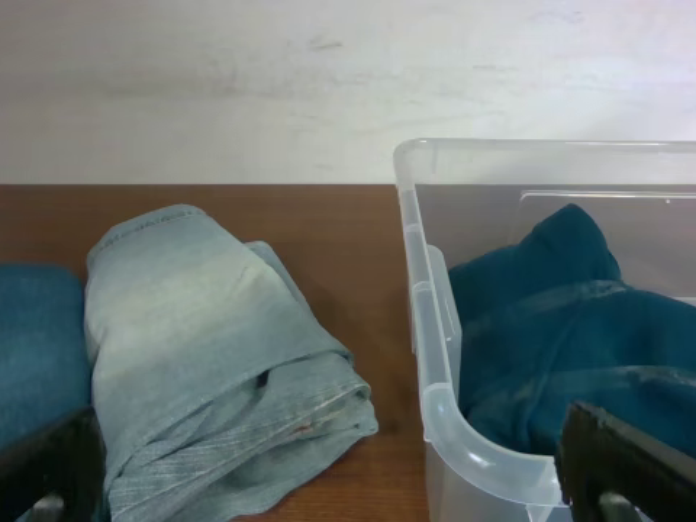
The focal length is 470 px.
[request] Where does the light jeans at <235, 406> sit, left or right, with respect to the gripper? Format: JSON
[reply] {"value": "left"}
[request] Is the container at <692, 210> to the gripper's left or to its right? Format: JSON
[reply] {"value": "right"}
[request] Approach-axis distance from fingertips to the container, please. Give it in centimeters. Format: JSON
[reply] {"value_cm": 26.8}
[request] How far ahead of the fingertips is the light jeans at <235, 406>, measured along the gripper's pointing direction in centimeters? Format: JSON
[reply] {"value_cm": 12.5}
